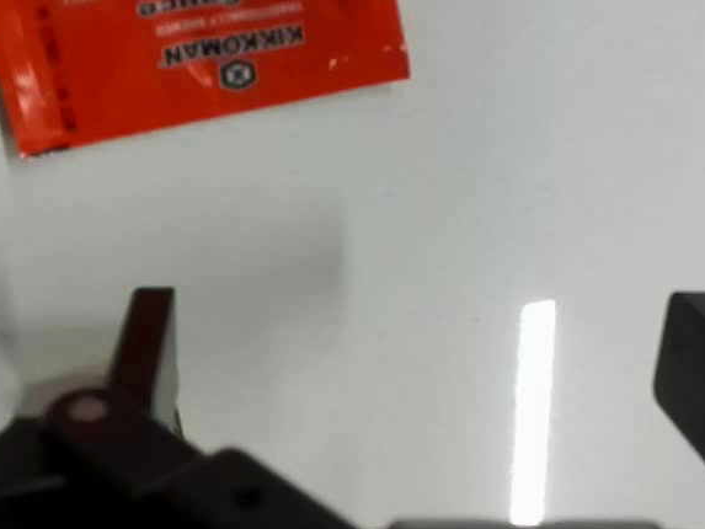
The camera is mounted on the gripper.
Operator: Estimate how far from the lens the spot at pixel (420, 166) is. Report lengths in cm. Reply in plain English.
Robot: Somewhere near 21.4 cm.
Operator: Distance between the spot at pixel (541, 244) and the spot at pixel (578, 399) please
Report lengths in cm. Reply in plain English.
Robot: 5.2 cm or so.
Operator: What's the distance to the spot at pixel (541, 244) from the camera position? Report lengths in cm. Reply in plain English.
Robot: Looks like 23.4 cm.
Operator: Please tell me the depth of the spot at pixel (625, 469) as seen from the camera. Report lengths in cm. Reply in plain English.
Robot: Estimated at 27.7 cm.
Operator: Are the camera and the spot at pixel (530, 12) separated by more than 40 cm? Write 1 for yes and 0 for no.
Robot: 0
Operator: need distance the spot at pixel (389, 340) to the spot at pixel (420, 166)
Report lengths in cm. Reply in plain English.
Robot: That's roughly 4.6 cm.
